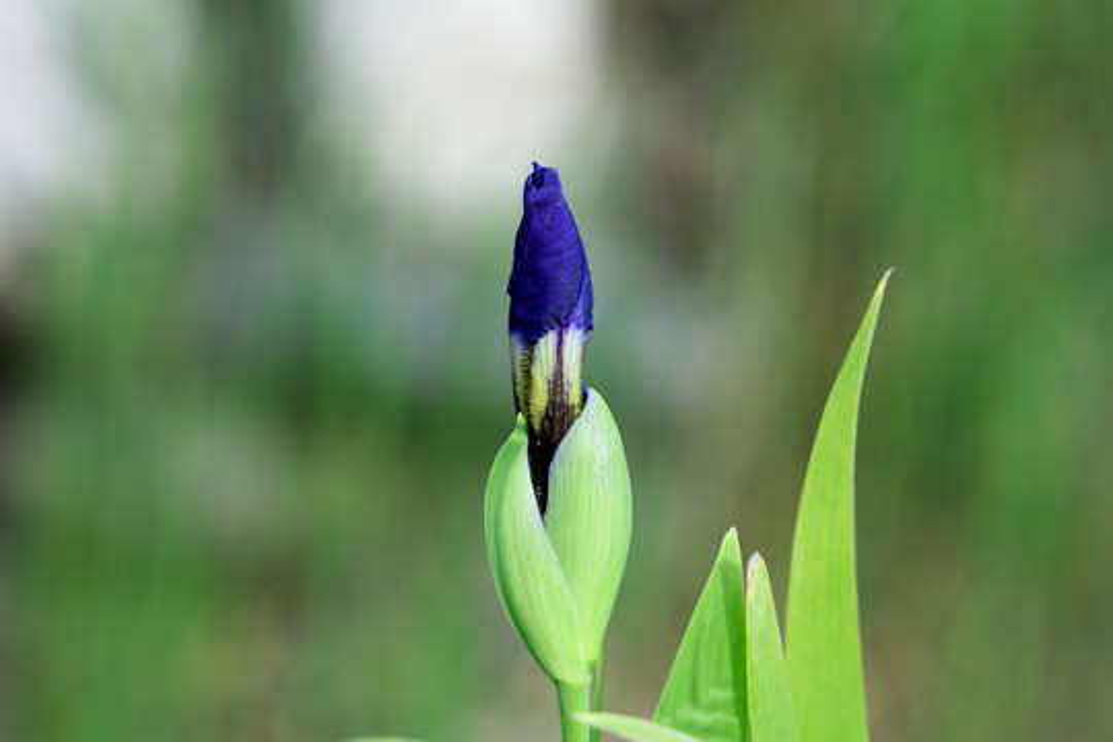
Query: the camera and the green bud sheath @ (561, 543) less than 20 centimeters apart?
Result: no
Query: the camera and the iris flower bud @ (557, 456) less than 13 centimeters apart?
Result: no
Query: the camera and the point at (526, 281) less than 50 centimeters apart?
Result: yes
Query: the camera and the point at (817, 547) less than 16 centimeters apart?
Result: no
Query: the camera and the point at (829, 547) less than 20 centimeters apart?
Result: no
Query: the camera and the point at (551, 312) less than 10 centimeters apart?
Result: no
